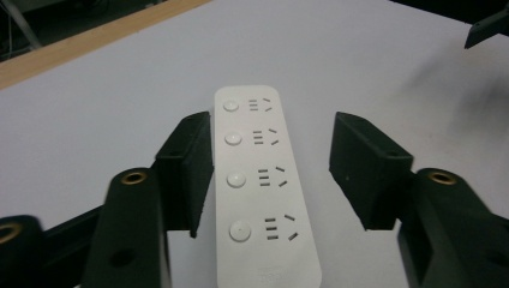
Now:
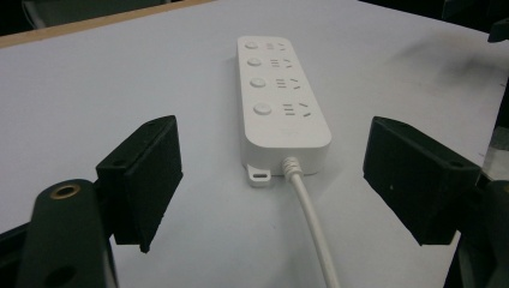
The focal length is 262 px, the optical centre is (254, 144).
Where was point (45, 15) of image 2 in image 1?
out of view
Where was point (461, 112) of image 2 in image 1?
[477, 181]
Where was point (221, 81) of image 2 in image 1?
hidden
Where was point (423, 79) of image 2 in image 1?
[434, 126]
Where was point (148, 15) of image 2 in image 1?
[118, 32]
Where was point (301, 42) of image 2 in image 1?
[294, 70]
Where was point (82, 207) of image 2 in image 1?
on the gripper
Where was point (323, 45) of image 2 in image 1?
[319, 73]
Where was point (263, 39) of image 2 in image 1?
[245, 88]
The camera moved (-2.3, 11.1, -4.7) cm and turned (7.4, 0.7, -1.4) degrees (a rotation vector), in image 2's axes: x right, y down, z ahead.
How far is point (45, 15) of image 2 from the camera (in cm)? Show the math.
Match in image 1: out of view, so can't triangulate
Depth ≈ 139.2 cm
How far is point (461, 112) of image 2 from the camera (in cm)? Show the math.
Match in image 1: (477, 181)
Lens distortion: small
Corrected for the turn = (477, 181) rotated by (-7.4, -0.7, 1.4) degrees = (476, 221)
Shift in y = 221 - 112 = 109 px
Pixels from centre = 221 - 144 = 77 px
Depth = (focal length × move down - pixels from centre × move ahead) / shift = (262 × 11.1 - 77 × (-4.7)) / 109 = (2908.2 - (-361.9)) / 109 = 3270.1 / 109 = 30.0 cm
